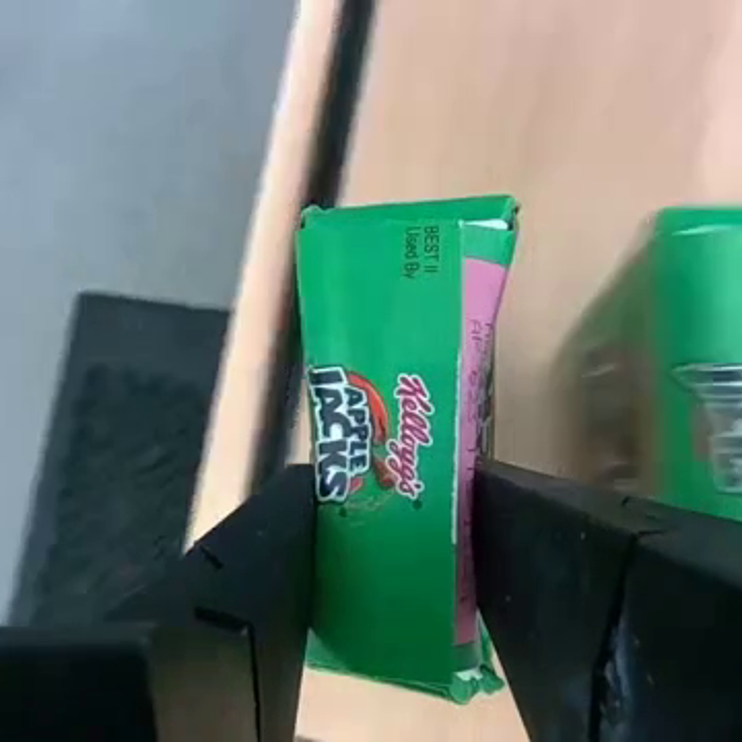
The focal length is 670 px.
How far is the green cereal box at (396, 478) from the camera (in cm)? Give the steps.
Physical size ≈ 6.8 cm
Endpoints: (389, 680), (407, 204)
Size in the image = √((407 − 389)² + (680 − 204)²) = 476 px
Depth = focal length × physical size ÷ size in the image = 670 × 6.8 ÷ 476 = 9.6 cm
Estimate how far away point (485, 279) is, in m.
0.095
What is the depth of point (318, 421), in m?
0.098
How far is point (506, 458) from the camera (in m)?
0.228
